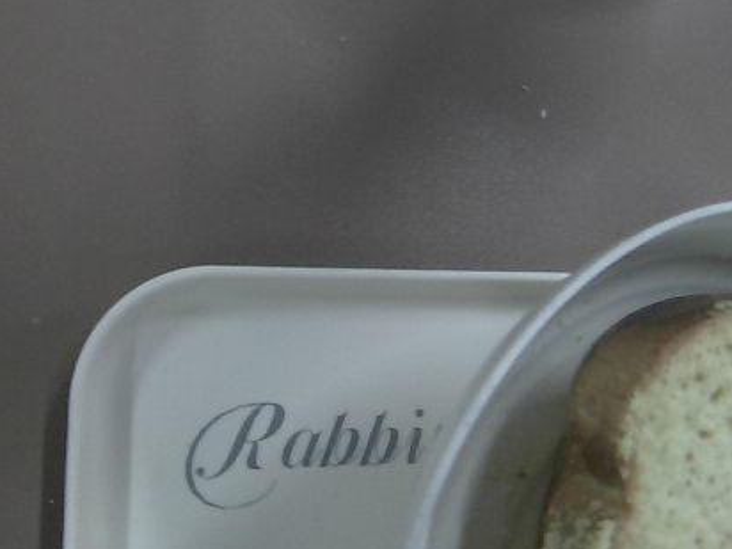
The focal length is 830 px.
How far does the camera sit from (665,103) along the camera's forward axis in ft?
0.94

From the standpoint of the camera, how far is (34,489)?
205 mm

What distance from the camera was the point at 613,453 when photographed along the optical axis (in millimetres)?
157

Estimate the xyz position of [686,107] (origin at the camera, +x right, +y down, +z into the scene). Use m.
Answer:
(0.108, -0.056, 0.288)

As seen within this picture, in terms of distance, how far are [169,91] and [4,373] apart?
91mm

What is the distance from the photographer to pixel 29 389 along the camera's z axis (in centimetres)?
20.9

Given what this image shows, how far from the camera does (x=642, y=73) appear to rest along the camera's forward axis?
28.5cm

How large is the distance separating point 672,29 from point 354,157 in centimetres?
12.7

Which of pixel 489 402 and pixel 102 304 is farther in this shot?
pixel 102 304

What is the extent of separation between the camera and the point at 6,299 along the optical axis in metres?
0.21

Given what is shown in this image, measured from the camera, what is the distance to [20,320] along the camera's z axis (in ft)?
0.69

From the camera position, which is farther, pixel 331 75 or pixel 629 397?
pixel 331 75

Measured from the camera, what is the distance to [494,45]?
270 mm

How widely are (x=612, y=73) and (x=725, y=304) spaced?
0.13 meters

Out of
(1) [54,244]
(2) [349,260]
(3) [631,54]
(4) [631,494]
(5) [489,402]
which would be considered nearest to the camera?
(4) [631,494]

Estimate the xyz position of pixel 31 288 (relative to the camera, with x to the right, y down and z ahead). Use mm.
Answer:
(-89, 4, 214)

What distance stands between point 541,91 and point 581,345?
0.369 feet

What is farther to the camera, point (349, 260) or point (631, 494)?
point (349, 260)

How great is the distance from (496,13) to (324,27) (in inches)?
2.33

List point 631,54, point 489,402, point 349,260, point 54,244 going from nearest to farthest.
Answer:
point 489,402, point 54,244, point 349,260, point 631,54

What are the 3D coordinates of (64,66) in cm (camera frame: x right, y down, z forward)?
(-8.4, -5.8, 22.7)

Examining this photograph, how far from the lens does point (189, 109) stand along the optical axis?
9.28 inches

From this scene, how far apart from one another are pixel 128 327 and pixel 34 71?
0.252ft
